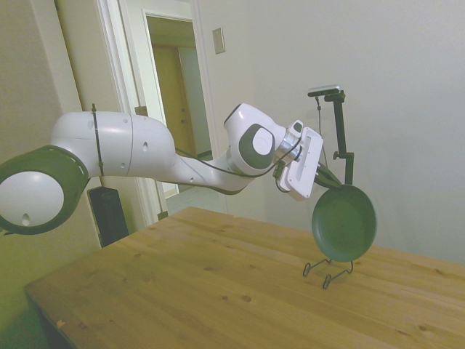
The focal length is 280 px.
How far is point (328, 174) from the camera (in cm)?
72.9
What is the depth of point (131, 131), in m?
0.479
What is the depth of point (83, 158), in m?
0.425
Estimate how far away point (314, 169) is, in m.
0.703
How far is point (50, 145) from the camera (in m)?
0.385
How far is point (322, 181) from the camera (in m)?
0.725
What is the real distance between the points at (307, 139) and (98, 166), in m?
0.504
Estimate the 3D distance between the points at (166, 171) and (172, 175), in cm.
4.1
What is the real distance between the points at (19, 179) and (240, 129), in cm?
40.4
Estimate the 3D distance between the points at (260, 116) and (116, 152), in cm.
33.3
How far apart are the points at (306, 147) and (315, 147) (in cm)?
2.7
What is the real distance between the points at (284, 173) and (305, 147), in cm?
10.3
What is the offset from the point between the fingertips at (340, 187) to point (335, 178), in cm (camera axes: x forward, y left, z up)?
-1.3, 1.8, 2.3
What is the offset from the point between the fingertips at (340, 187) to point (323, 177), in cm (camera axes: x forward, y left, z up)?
-3.1, 5.4, 2.7
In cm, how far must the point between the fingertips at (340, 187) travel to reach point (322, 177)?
7.3
